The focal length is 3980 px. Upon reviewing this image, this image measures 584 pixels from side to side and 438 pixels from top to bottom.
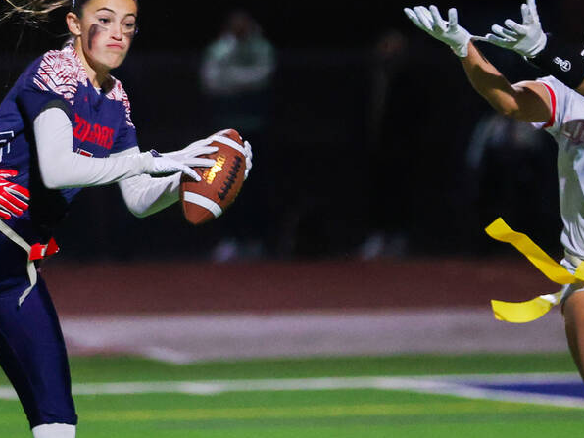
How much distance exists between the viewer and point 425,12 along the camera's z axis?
14.0m

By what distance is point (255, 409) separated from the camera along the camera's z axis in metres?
26.3

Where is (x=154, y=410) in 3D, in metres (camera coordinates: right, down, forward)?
(-0.91, 1.26, 26.18)

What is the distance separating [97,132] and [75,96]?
17 cm

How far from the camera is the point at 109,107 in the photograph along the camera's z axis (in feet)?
45.7

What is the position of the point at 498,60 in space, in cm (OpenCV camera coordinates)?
(221, -170, 4264)

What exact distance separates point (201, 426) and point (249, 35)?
17923 millimetres

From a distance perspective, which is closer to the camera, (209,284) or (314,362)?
(314,362)

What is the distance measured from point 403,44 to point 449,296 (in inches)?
218

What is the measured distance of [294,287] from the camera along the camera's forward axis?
3937 cm

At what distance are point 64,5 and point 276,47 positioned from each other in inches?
1657

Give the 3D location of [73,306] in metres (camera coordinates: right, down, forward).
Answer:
(-2.05, 0.82, 37.38)

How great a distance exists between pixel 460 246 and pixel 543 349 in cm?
1135

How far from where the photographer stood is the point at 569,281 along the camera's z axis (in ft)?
49.7

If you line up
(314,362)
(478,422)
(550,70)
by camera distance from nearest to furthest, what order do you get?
(550,70) < (478,422) < (314,362)

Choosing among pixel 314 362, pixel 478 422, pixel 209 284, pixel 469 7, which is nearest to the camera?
pixel 478 422

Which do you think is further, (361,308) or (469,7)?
(469,7)

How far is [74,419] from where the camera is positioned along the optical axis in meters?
14.1

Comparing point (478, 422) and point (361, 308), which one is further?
point (361, 308)

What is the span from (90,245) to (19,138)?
3096cm

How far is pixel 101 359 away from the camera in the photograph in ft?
105

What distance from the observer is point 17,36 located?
1487 cm

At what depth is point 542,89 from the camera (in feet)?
48.7
